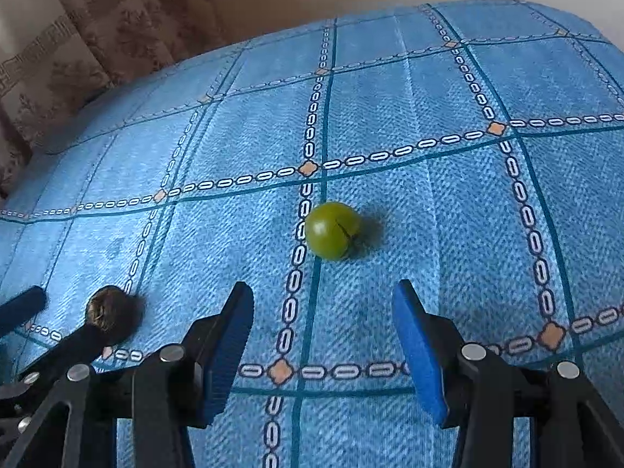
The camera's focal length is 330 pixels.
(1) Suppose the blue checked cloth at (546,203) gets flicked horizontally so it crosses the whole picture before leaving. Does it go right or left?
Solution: Left.
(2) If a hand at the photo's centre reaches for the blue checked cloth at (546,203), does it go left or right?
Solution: Right.
